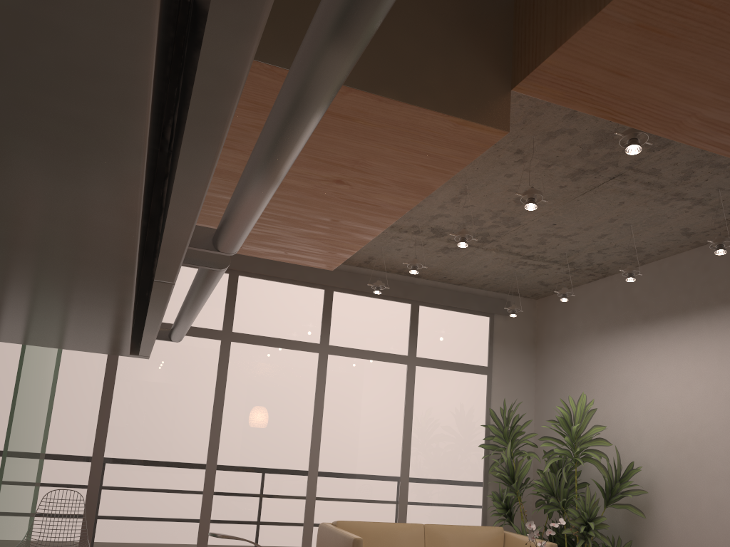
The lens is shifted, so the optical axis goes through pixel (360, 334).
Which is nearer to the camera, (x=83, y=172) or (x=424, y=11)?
(x=83, y=172)

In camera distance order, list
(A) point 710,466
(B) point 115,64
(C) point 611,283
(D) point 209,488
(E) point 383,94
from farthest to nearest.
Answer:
1. (C) point 611,283
2. (D) point 209,488
3. (A) point 710,466
4. (E) point 383,94
5. (B) point 115,64

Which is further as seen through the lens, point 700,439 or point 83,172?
point 700,439

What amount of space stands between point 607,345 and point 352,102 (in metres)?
4.99

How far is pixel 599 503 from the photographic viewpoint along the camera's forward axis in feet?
20.4

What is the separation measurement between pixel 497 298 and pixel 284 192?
4852mm

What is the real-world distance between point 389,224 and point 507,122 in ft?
3.69

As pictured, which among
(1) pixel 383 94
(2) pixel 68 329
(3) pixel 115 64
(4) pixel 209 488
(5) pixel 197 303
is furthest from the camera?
(4) pixel 209 488

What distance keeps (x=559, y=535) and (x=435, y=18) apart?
5.21 meters

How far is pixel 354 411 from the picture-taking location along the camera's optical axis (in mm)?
6641

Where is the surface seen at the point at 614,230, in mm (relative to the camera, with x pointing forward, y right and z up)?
(5290, 2140, 876)

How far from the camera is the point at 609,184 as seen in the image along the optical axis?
4461 millimetres

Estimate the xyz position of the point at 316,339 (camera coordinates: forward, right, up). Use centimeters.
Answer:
(661, -46, -5)

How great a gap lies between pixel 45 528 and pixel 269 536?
6.50ft

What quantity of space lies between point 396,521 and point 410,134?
5.02 metres

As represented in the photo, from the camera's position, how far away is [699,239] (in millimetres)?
5351

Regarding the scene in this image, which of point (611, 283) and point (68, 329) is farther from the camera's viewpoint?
point (611, 283)

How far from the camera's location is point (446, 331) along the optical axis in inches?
282

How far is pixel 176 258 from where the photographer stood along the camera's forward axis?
1.55ft

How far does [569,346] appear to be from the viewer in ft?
22.9

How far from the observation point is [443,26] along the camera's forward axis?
7.62 ft

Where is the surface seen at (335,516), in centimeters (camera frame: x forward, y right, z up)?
(640, -26, -185)

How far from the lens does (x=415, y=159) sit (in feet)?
8.64
